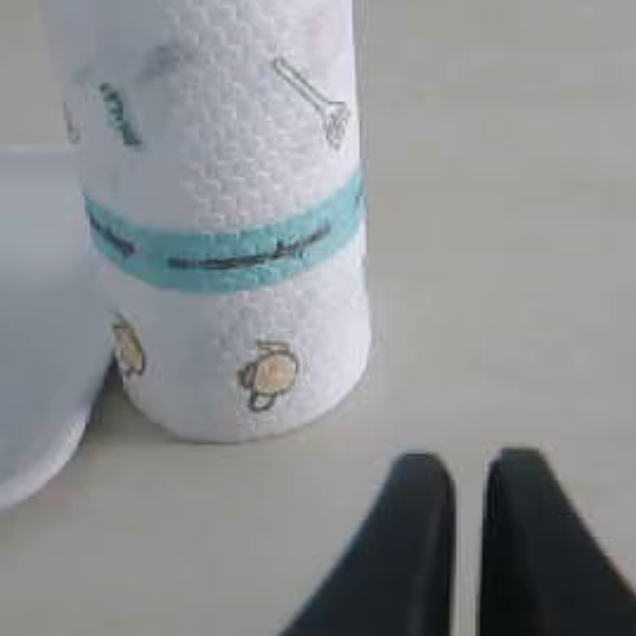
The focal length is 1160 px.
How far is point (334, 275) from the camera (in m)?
0.356
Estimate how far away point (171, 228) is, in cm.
32.5
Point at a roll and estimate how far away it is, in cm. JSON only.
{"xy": [199, 62], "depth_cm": 29.6}
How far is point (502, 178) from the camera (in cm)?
49.4
